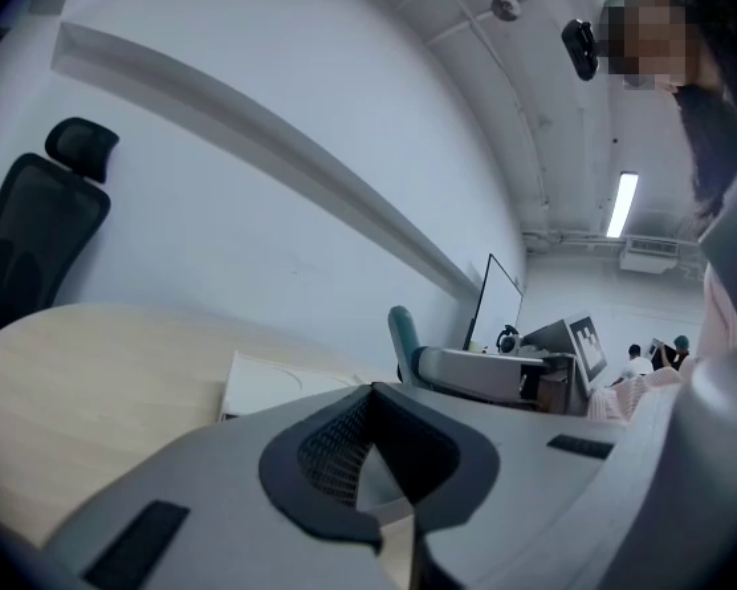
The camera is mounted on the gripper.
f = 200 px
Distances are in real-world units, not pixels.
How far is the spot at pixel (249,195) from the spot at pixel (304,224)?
0.242 meters
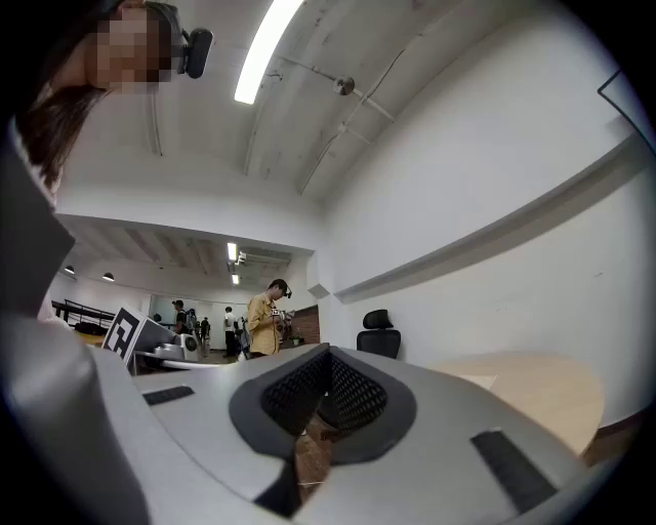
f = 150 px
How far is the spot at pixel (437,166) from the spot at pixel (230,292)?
6.513 meters
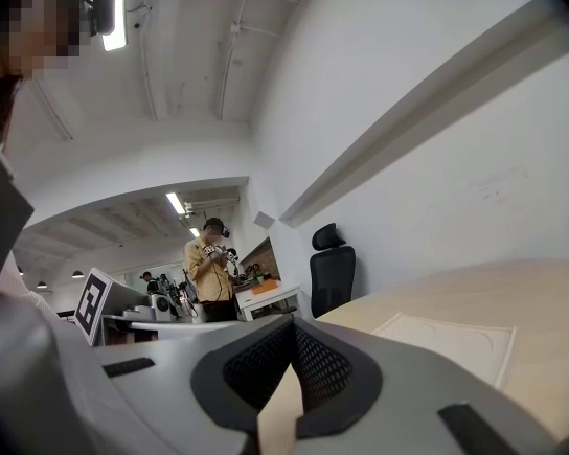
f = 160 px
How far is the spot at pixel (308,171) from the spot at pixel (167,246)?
6.200 meters
